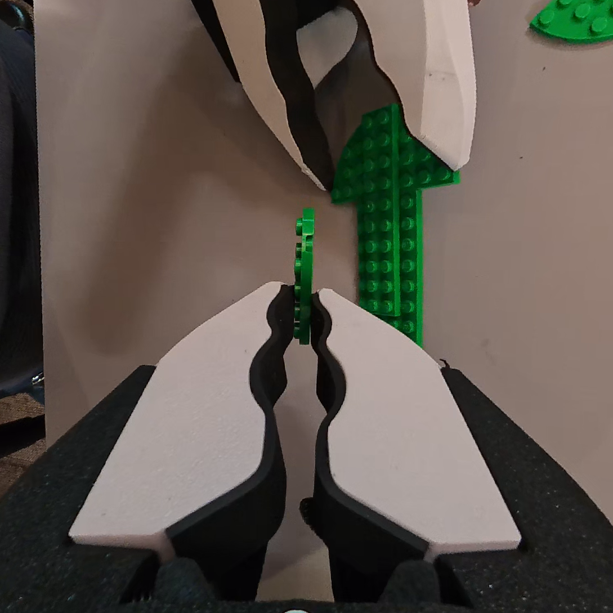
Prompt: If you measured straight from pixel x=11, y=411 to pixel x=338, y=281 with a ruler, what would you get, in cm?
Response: around 145.8 cm

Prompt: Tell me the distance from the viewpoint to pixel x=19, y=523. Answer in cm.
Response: around 6.3 cm

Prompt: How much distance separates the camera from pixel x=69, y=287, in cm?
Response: around 28.2 cm

